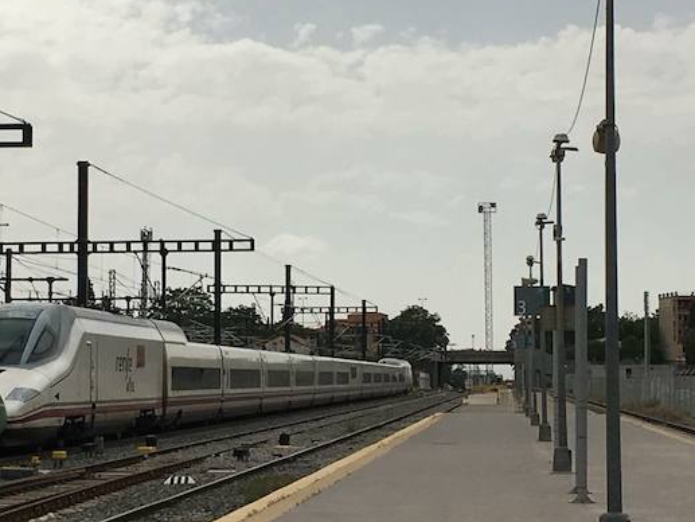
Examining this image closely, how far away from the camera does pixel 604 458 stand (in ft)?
90.6

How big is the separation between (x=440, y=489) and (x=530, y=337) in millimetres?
30074

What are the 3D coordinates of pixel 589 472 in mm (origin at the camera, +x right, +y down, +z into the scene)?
(3813, 3342, 23025)

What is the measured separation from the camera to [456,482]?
20.7 m

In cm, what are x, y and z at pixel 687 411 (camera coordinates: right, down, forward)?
(1293, 571, 5571)

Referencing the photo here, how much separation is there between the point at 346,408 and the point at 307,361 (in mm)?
8035

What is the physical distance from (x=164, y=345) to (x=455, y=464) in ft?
50.5

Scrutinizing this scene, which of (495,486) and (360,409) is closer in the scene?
(495,486)

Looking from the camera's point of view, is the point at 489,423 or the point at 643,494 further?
the point at 489,423

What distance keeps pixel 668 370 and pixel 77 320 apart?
143ft

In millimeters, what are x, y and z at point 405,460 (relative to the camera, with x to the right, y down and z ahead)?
(1025, 3550, 25790)

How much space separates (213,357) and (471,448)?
16.4 m

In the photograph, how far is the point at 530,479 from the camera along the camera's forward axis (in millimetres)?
21598

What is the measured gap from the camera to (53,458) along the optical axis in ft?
86.4

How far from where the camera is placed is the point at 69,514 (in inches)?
699

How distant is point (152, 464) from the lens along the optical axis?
2636 centimetres

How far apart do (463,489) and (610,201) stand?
22.9 ft

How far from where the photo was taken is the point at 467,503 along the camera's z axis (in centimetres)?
1735

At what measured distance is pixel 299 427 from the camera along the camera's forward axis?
47.4 m

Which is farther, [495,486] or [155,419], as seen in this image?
[155,419]

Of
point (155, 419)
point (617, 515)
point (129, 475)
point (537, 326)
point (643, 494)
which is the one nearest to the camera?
point (617, 515)

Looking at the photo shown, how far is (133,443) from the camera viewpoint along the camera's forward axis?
117 feet

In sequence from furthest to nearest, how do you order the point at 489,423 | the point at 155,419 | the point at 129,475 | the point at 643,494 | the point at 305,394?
the point at 305,394 → the point at 489,423 → the point at 155,419 → the point at 129,475 → the point at 643,494
